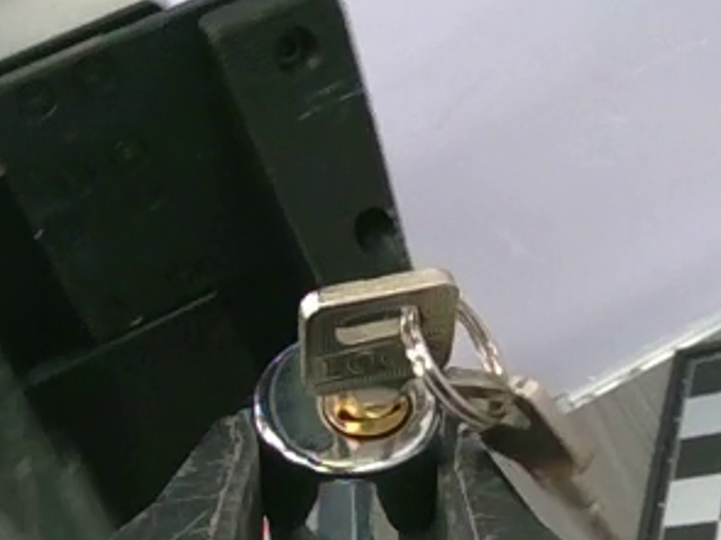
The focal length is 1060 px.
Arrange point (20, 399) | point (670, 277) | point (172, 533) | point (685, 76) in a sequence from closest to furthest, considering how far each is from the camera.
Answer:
point (172, 533) < point (20, 399) < point (685, 76) < point (670, 277)

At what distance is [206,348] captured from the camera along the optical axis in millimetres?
194

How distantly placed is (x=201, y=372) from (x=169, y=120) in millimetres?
47

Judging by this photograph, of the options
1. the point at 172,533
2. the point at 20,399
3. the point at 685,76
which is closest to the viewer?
the point at 172,533

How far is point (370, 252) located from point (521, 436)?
58mm

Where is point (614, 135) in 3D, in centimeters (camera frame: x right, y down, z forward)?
(18.7, -9.8, 77.9)

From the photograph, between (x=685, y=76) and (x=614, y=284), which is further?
(x=614, y=284)

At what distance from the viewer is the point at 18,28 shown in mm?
178

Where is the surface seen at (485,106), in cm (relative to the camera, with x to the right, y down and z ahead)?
(8.9, -11.6, 76.2)

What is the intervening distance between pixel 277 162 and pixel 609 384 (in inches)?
26.46

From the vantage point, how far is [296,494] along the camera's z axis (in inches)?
5.12

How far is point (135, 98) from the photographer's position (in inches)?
6.92

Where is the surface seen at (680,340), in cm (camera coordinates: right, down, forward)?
(24.4, 5.4, 80.1)

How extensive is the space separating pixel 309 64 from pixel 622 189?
0.662 m

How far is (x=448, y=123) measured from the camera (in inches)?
30.18

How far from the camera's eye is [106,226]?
18.1 cm

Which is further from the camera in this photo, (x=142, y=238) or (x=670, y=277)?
(x=670, y=277)

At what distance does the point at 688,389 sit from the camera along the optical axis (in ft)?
2.294

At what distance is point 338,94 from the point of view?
6.81 inches

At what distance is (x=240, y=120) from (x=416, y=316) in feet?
0.209

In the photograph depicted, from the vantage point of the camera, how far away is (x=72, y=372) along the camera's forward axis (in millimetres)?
183

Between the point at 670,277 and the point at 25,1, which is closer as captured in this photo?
the point at 25,1
